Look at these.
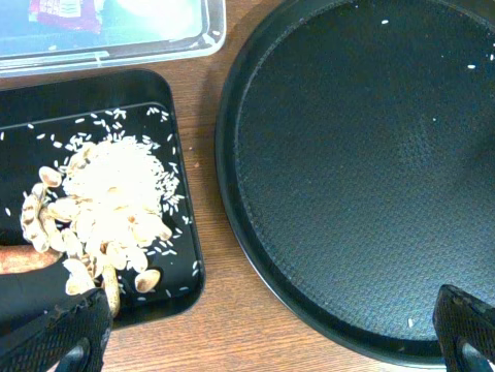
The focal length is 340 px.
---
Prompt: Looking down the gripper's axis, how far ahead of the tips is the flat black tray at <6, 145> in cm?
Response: Roughly 18.9cm

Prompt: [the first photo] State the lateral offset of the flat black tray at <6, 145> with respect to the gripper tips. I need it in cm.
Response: Left by 22.0cm

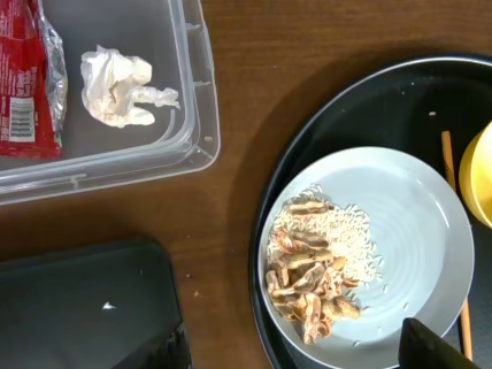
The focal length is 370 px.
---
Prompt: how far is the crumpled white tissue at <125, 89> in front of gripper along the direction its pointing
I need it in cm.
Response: Roughly 20.6cm

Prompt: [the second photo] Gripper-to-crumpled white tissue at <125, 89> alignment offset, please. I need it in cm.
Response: Left by 12.3cm, up by 3.2cm

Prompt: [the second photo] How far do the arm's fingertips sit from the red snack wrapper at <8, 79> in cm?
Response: Roughly 29.4cm

